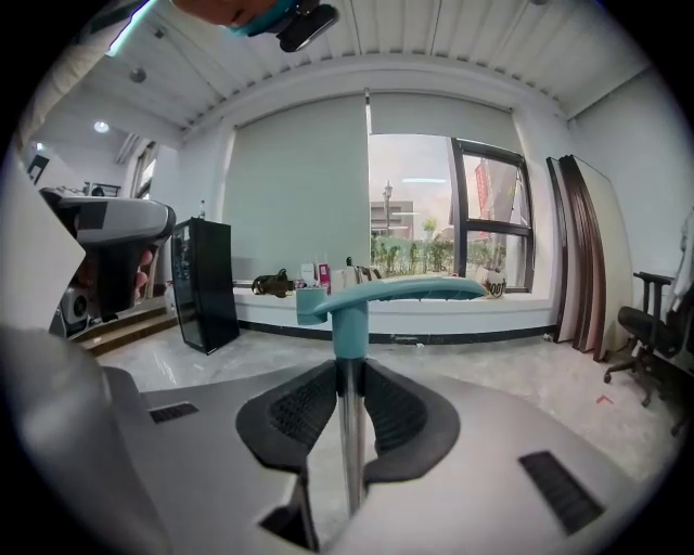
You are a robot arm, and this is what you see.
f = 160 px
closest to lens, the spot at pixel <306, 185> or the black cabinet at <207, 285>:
black cabinet at <207, 285>
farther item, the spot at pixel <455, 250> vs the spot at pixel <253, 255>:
spot at pixel <253, 255>
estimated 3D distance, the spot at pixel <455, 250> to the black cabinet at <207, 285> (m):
2.3
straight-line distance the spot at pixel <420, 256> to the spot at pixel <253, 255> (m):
1.8
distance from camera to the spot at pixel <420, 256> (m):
1.6
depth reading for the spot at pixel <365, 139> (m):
1.4
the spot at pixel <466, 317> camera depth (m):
1.2
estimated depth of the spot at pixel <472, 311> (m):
1.2
